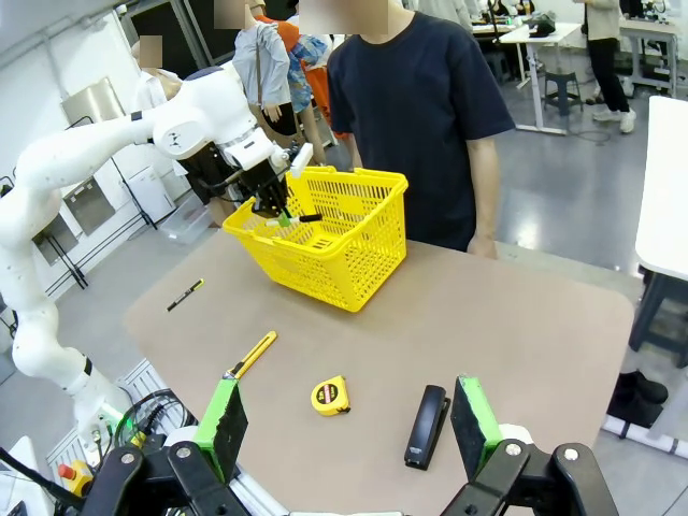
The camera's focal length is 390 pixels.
The direct distance between the stapler at (426,424) and the spot at (346,333) works out to 10.7 inches.
The vector from the spot at (629,350) to the spot at (252,343) has a length of 59.4 inches.
Along the camera's viewing axis, the spot at (629,350) is 51.9 inches out.
Weighing the stapler at (426,424) against the spot at (645,157) for camera distance, the nearer is the stapler at (426,424).
